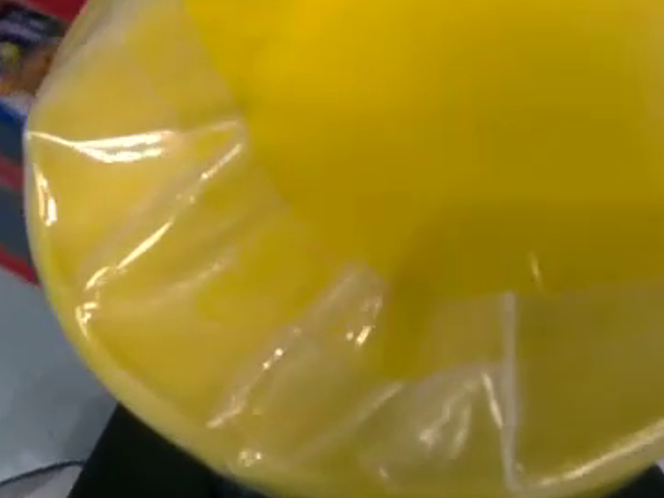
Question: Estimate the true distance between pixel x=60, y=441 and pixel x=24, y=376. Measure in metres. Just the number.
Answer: 0.16

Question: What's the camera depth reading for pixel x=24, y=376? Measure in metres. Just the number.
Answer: 1.19

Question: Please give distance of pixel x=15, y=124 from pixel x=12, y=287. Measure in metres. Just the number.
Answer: 0.55

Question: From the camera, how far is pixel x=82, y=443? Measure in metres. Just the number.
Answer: 1.13

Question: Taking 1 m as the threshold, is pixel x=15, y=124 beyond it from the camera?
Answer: no

